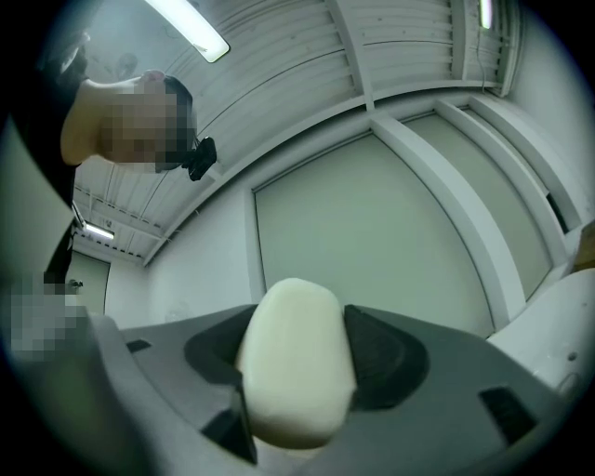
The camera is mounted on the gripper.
Tell me the distance from the camera to the spot at column 307, row 142.
[A] 2.1 feet
[B] 4.5 feet
[B] 4.5 feet

Tell me the distance from the camera to the spot at column 216, row 272.
[A] 1.9 feet
[B] 4.1 feet
[C] 2.8 feet
[B] 4.1 feet

Tell me the distance from the camera to the spot at column 317, row 278.
[A] 3.3 feet
[B] 5.5 feet
[C] 2.0 feet
[D] 9.3 feet
[A] 3.3 feet

